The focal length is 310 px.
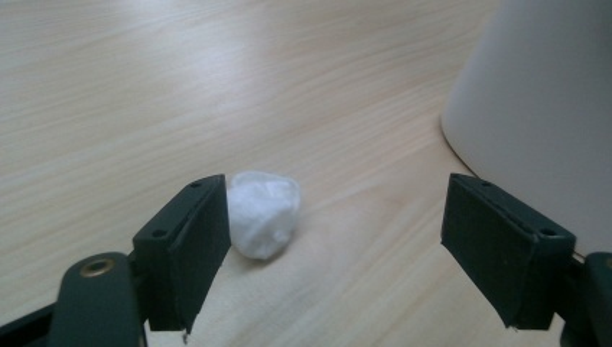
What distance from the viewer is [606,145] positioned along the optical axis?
156mm

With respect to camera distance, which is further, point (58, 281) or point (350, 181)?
point (350, 181)

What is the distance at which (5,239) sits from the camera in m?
0.159

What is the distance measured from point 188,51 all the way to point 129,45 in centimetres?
4.9

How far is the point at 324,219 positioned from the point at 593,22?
16.0 cm

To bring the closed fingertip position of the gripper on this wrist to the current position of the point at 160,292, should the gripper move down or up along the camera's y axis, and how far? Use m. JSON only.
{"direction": "down", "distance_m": 0.017}

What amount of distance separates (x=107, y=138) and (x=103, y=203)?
5.1 centimetres

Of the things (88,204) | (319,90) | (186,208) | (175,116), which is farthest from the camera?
(319,90)

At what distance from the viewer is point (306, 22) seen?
324 mm

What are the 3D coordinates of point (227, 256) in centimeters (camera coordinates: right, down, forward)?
(-4.2, 4.4, 16.7)

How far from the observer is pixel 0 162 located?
184mm

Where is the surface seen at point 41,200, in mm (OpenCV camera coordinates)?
(-148, 15, 173)

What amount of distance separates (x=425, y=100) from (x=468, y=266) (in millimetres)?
210

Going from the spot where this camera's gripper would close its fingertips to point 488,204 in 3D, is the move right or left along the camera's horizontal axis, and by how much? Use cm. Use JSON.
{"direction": "right", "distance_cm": 3.6}

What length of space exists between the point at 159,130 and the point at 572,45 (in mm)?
239

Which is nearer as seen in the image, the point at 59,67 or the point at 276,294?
the point at 276,294

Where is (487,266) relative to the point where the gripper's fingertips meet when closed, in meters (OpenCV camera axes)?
(0.036, 0.016, -0.035)

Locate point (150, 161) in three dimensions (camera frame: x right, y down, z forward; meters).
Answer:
(-0.098, -0.008, 0.197)

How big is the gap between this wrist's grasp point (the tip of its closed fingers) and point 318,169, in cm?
9.6

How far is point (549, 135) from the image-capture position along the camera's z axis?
0.569 ft

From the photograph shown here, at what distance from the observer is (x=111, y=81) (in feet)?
0.773

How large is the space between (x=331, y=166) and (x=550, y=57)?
13.3cm

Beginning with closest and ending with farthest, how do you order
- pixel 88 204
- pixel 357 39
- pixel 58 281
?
pixel 58 281 < pixel 88 204 < pixel 357 39

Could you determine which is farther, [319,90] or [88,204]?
[319,90]

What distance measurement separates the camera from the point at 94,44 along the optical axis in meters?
0.260

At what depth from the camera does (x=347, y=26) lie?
32.9cm

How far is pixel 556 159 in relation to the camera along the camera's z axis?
17.6cm
